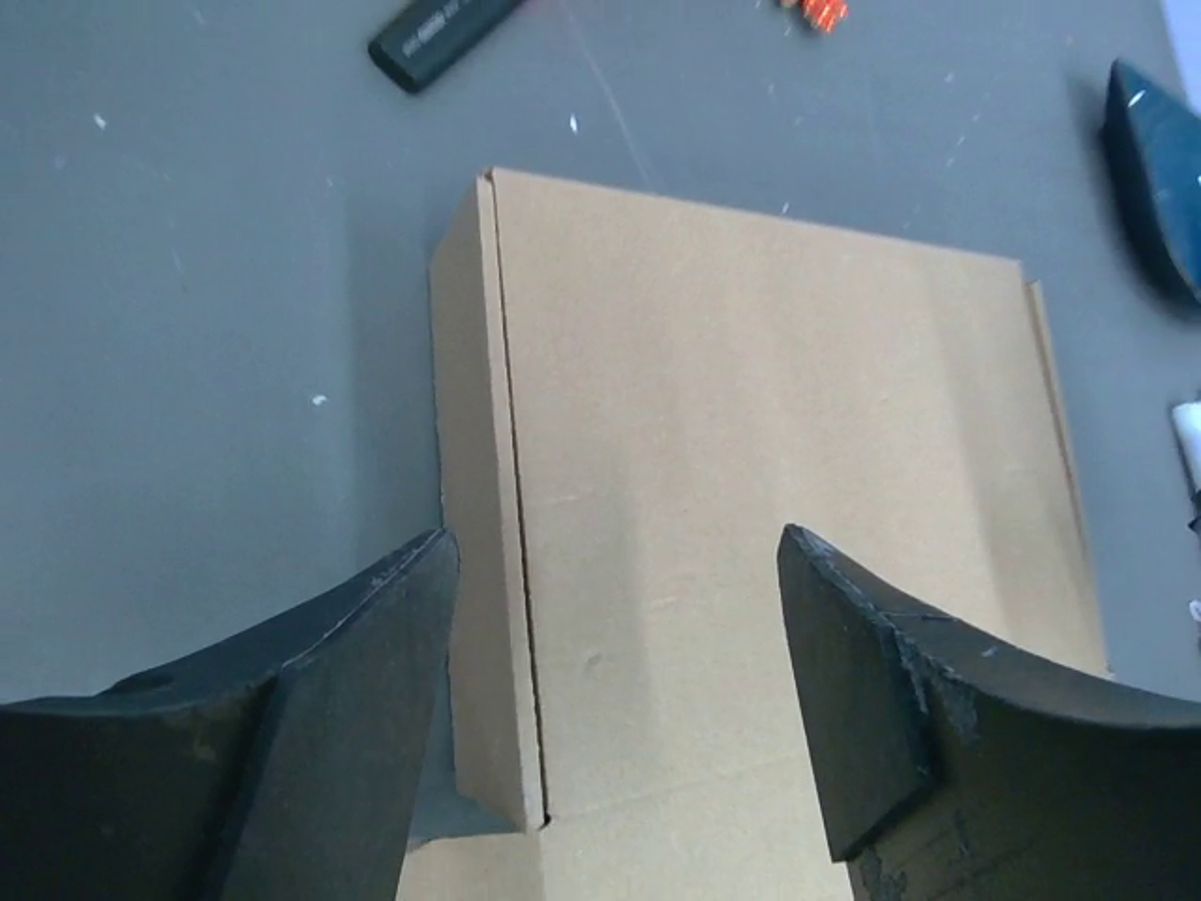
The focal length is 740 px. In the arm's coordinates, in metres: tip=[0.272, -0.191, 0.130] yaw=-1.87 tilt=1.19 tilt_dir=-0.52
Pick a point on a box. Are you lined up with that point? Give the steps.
Box: pixel (678, 380)
Where the gripper would land, going straight down: (522, 571)
Gap right in the picture ≈ 0.049 m
Gap up in the picture ≈ 0.061 m
Picture right, in the arm's axes = (cos(yaw), sin(yaw)) = (cos(-1.87), sin(-1.87)) = (-0.295, -0.956)
Picture up, in the arm's axes = (-sin(yaw), cos(yaw)) = (0.956, -0.295)
Move = gap right * picture right + gap up * picture up = 0.049 * (-0.295, -0.956) + 0.061 * (0.956, -0.295) = (0.044, -0.065) m
Target = tip + move = (0.272, -0.191) + (0.044, -0.065) = (0.316, -0.256) m
Distance to move = sqrt(0.044^2 + (-0.065)^2) = 0.078 m
Lined up (within 0.02 m)? 0.078 >= 0.02, so no
